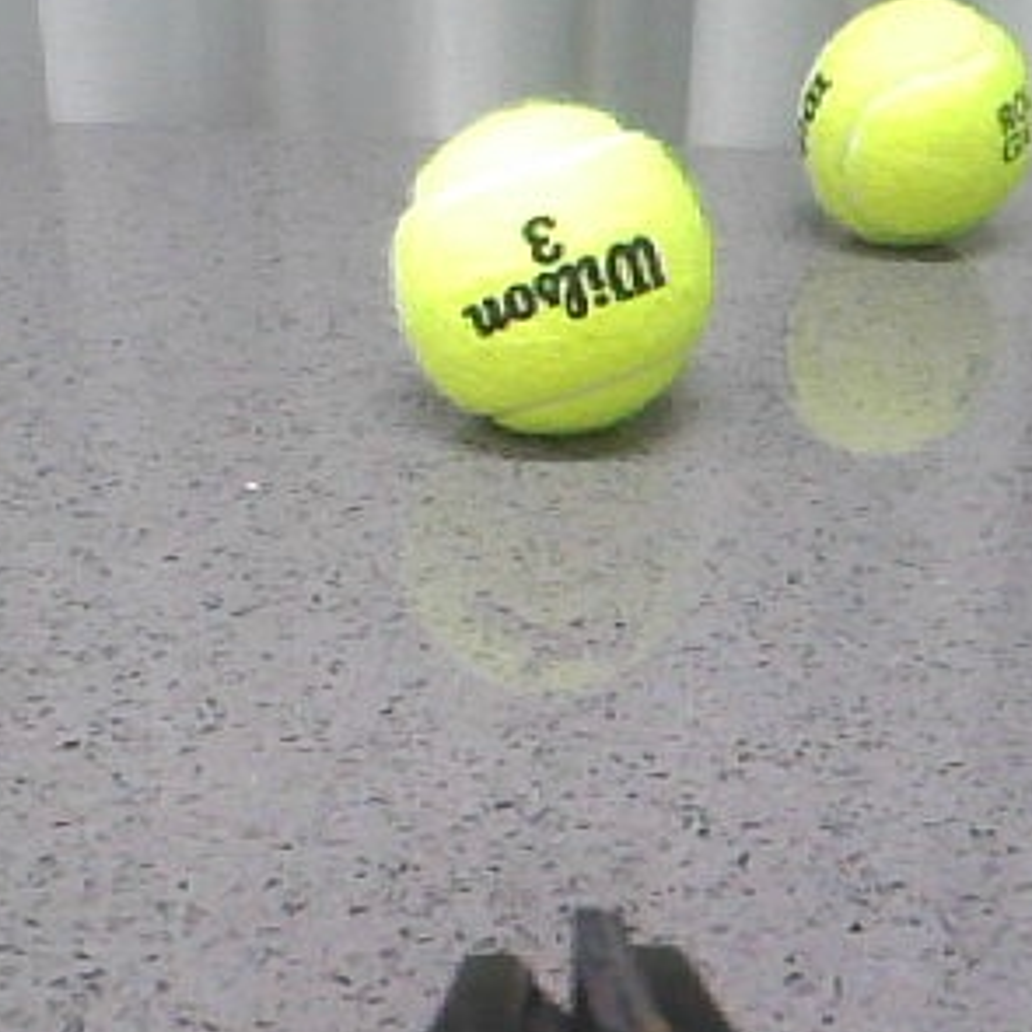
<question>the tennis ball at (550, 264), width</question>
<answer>6.6 centimeters</answer>
